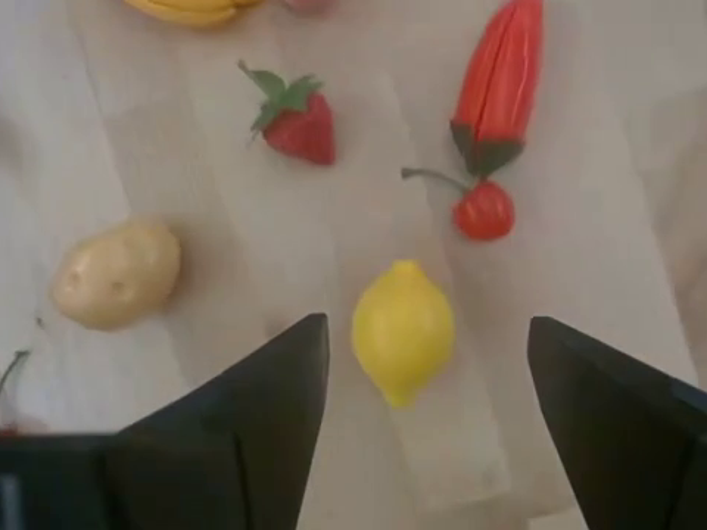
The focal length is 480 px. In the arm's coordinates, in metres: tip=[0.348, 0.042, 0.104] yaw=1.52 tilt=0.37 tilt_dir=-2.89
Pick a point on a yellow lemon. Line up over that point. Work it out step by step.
Yellow lemon: at (402, 331)
Spot straight below the gripper: (441, 306)
Gap right in the image ≈ -0.015 m
Gap up in the image ≈ -0.010 m
Image right, in the arm's axes = (cos(yaw), sin(yaw)) = (cos(1.52), sin(1.52)) = (0.051, 0.999)
Image up, in the arm's axes = (-sin(yaw), cos(yaw)) = (-0.999, 0.051)
Move = gap right × image right + gap up × image up = -0.015 × (0.051, 0.999) + (-0.010) × (-0.999, 0.051) = (0.009, -0.015) m
Target = tip + move = (0.348, 0.042) + (0.009, -0.015) = (0.357, 0.027) m
Length of the move = √(0.009² + (-0.015)²) = 0.017 m
Lined up before the move (within 0.02 m)? 0.017 < 0.02, so yes
